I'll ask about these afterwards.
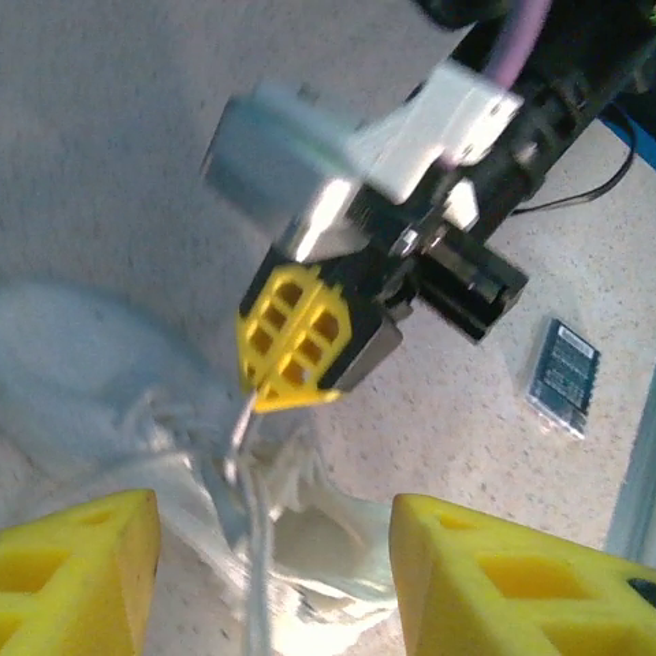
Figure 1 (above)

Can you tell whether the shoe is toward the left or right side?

Left.

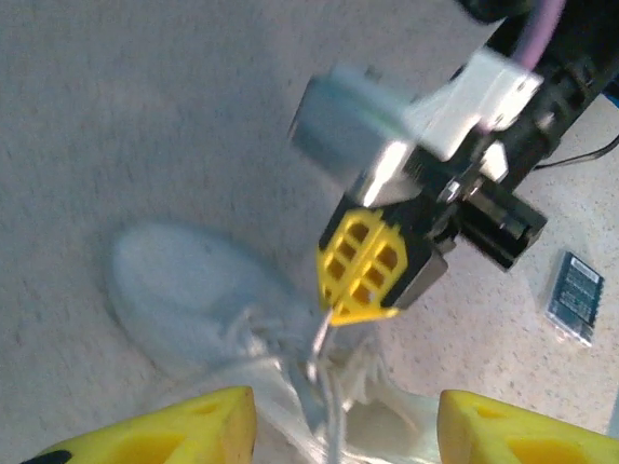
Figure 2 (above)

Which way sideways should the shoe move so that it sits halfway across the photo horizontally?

Right.

